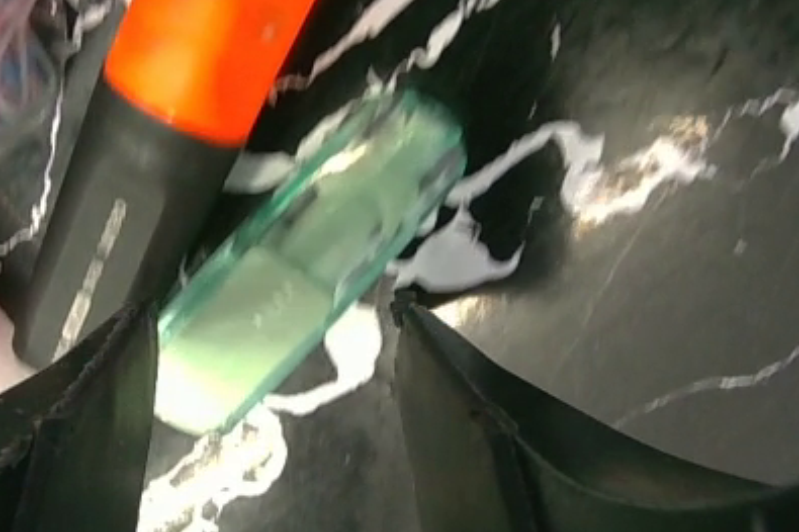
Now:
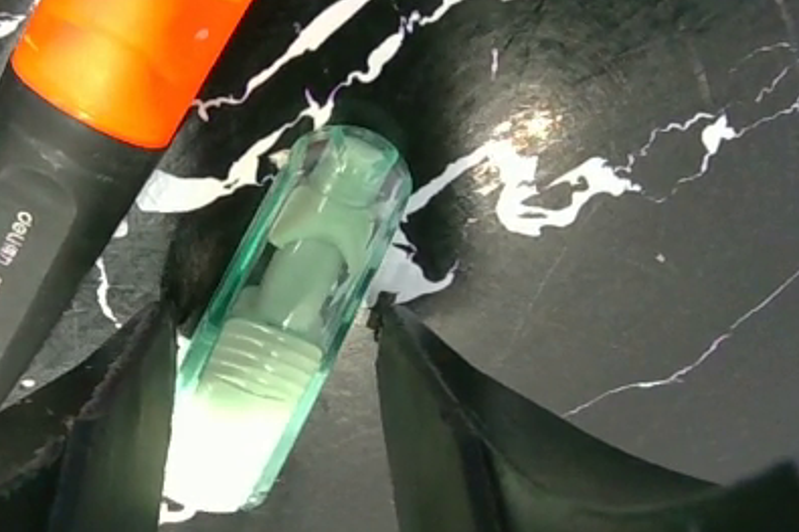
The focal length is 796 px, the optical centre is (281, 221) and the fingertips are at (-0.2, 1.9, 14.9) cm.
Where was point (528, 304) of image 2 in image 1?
[598, 291]
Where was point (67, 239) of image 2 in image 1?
[158, 227]
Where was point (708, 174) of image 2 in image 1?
[791, 159]
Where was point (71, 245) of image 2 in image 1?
[162, 232]
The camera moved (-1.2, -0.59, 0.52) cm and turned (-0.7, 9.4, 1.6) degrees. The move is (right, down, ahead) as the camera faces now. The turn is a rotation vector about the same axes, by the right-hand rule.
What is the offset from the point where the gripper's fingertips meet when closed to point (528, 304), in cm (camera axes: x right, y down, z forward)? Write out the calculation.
Same point in image 1: (598, 291)
Lens distortion: small
With the camera's turn undone = (598, 291) rotated by (0.7, -9.4, -1.6) degrees = (456, 271)
Parallax in x = 456 − 528 = -72 px
Pixels from centre = 456 − 281 = 175 px
Depth = (focal length × move right − pixels from centre × move ahead) / parallax = (796 × (-1.2) − 175 × 0.52) / (-72) = (-955.2 − 91) / (-72) = -1046.2 / (-72) = 14.5 cm
Right of the camera = (x − centre x) × depth / focal length = (528 − 281) × 14.5 / 796 = 4.5 cm
Down from the camera = (y − centre y) × depth / focal length = (304 − 221) × 14.5 / 796 = 1.5 cm
From the fingertips = (right, down, depth) − fingertips = (4.5, 1.5, 14.5) − (-0.2, 1.9, 14.9) = (4.7, -0.4, -0.4) cm
Between the fingers? maybe
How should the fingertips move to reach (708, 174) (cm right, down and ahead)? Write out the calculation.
Same point in image 1: (791, 159)
Lens distortion: small
With the camera's turn undone = (791, 159) rotated by (0.7, -9.4, -1.6) degrees = (622, 143)
Parallax in x = 622 − 708 = -86 px
Pixels from centre = 622 − 281 = 341 px
Depth = (focal length × move right − pixels from centre × move ahead) / parallax = (796 × (-1.2) − 341 × 0.52) / (-86) = (-955.2 − 177.32) / (-86) = -1132.52 / (-86) = 13.2 cm
Right of the camera = (x − centre x) × depth / focal length = (708 − 281) × 13.2 / 796 = 7.1 cm
Down from the camera = (y − centre y) × depth / focal length = (174 − 221) × 13.2 / 796 = -0.8 cm
From the fingertips = (right, down, depth) − fingertips = (7.1, -0.8, 13.2) − (-0.2, 1.9, 14.9) = (7.3, -2.7, -1.7) cm
Between the fingers? no
